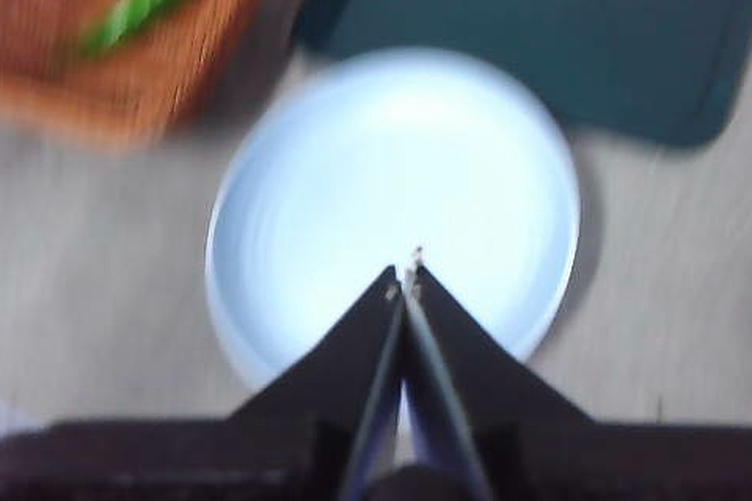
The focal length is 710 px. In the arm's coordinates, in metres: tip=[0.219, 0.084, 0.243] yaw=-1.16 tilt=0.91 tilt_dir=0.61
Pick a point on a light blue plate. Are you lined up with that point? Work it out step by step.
Light blue plate: pixel (412, 148)
Where the gripper would land if it went straight down: (526, 460)
Offset right in the image ≈ -0.053 m
Offset up in the image ≈ 0.167 m
Image right, in the arm's axes = (cos(yaw), sin(yaw)) = (cos(-1.16), sin(-1.16)) = (0.399, -0.917)
Image up, in the arm's axes = (-sin(yaw), cos(yaw)) = (0.917, 0.399)
Move = offset right · image right + offset up · image up = -0.053 · (0.399, -0.917) + 0.167 · (0.917, 0.399) = (0.132, 0.115) m
Goal = tip + move = (0.219, 0.084) + (0.132, 0.115) = (0.351, 0.199) m
Distance to move = √(0.132² + 0.115²) = 0.175 m
Lined up (within 0.02 m)? 0.175 ≥ 0.02, so no
